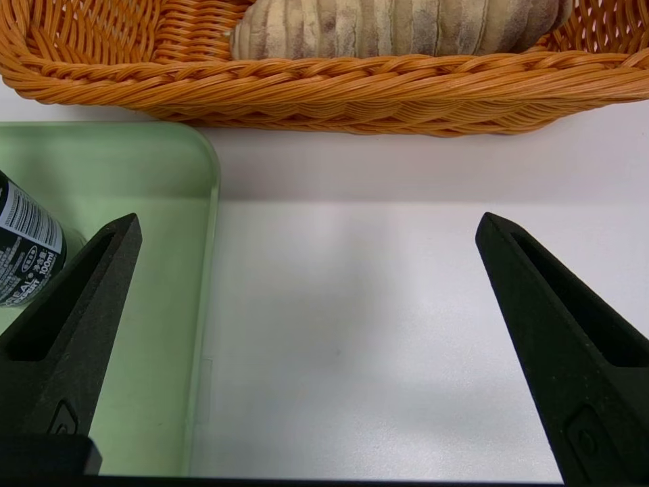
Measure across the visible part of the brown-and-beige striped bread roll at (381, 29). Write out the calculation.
Physical size ≈ 14.1 cm
Edge pixels: (233, 29), (552, 29)
Apparent size = 552 - 233 = 319 px
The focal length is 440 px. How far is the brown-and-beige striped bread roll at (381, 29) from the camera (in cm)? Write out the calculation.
Distance = focal length · physical size / apparent size = 440 · 14.1 / 319 = 19.4 cm
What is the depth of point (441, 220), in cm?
23.3
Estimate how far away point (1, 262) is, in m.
0.18
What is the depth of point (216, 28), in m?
0.27
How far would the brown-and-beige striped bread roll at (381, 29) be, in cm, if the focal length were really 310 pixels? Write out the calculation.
Distance = focal length · physical size / apparent size = 310 · 14.1 / 319 = 13.7 cm
